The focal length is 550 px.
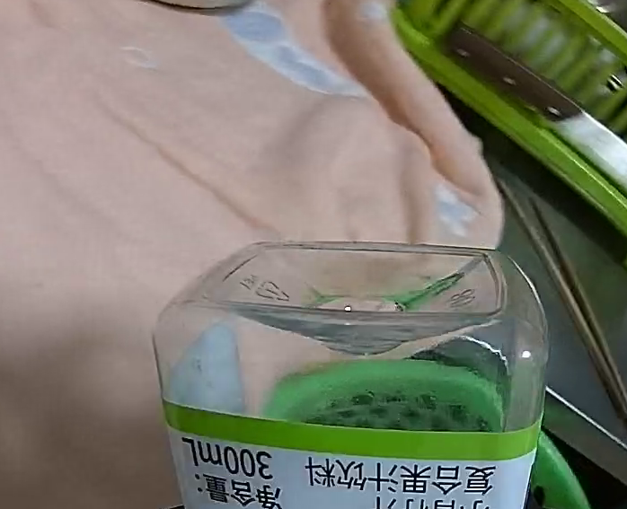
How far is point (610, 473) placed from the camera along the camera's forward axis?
0.35m

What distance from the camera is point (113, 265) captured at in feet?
0.81

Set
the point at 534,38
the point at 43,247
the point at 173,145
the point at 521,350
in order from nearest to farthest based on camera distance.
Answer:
the point at 521,350, the point at 43,247, the point at 173,145, the point at 534,38

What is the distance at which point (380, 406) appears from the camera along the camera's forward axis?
72 mm

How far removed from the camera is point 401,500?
72 mm

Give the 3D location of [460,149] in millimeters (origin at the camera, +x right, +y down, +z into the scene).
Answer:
(111, -83, 414)

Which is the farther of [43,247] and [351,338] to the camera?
[43,247]

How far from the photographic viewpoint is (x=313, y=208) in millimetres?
304

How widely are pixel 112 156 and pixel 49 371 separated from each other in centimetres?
12.9

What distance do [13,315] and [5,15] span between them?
24.8 cm

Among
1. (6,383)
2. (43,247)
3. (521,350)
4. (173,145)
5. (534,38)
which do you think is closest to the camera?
(521,350)

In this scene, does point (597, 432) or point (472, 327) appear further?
point (597, 432)

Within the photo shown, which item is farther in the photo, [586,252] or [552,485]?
[586,252]

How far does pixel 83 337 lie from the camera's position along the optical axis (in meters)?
0.22

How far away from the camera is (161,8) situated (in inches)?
16.11

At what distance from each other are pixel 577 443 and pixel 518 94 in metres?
0.28

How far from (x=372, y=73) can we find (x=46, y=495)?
0.40 m

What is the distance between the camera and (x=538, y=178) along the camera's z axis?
524 millimetres

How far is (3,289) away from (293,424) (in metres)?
0.20

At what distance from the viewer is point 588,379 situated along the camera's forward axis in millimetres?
362

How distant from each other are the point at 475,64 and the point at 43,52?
0.33 m

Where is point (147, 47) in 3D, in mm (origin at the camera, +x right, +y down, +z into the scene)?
(-119, -150, 366)

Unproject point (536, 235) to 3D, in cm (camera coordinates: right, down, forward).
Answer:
(18.5, -1.9, 43.8)
